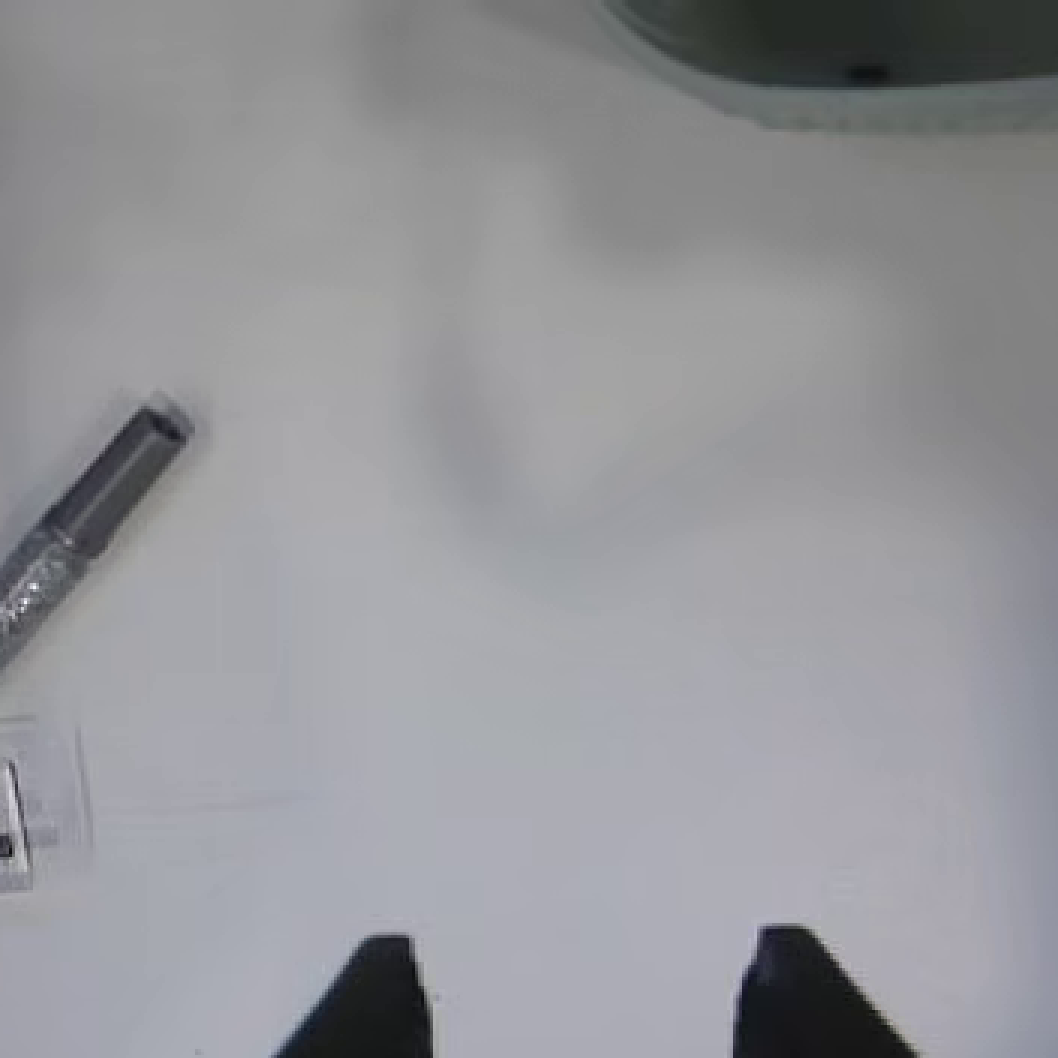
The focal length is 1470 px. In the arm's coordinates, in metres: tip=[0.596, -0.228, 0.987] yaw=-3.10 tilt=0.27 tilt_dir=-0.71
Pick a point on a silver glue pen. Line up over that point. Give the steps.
Silver glue pen: pixel (55, 554)
Where the gripper would land: (737, 569)
Error right in the image ~ -0.144 m
Error up in the image ~ 0.001 m
Image right, in the arm's axes = (cos(yaw), sin(yaw)) = (cos(-3.10), sin(-3.10)) = (-0.999, -0.042)
Image up, in the arm's axes = (-sin(yaw), cos(yaw)) = (0.042, -0.999)
Move = error right * image right + error up * image up = -0.144 * (-0.999, -0.042) + 0.001 * (0.042, -0.999) = (0.144, 0.005) m
New position = tip + move = (0.596, -0.228) + (0.144, 0.005) = (0.740, -0.223) m
Length of the move = sqrt(0.144**2 + 0.005**2) = 0.144 m
Lined up to begin with (within 0.02 m)? 0.144 >= 0.02, so no
